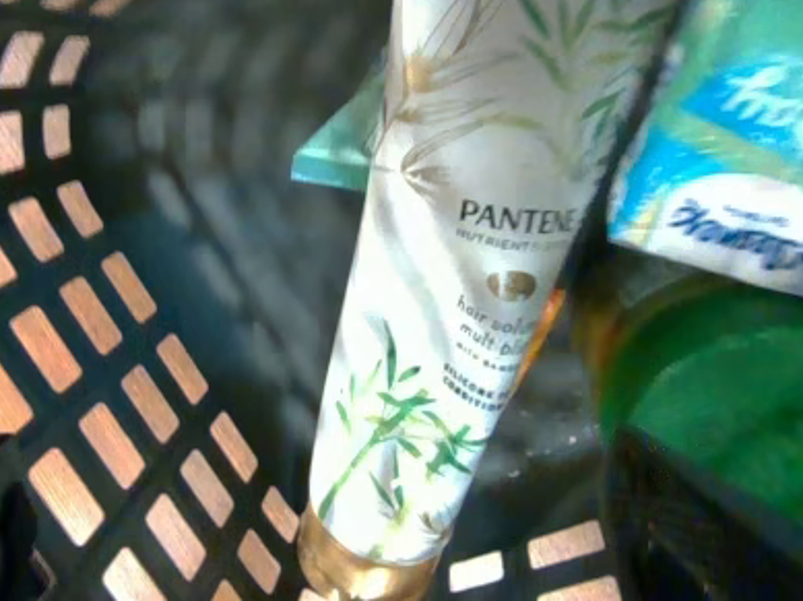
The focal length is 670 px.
how far left or right do the fingers have to go to be in line with the teal packet @ [801, 137]
Give it in millimeters. A rough figure will do. Say it as you would aloud. right ninety-five millimetres
Tell me whether the hand should shift up or down, as the wrist camera sees it, to point at the teal packet @ [801, 137]. up
By how much should the gripper move forward to bring its tips level with the teal packet @ [801, 137]? Give it in millimeters. A rough figure will do. Say it as you would aloud. fifty-five millimetres
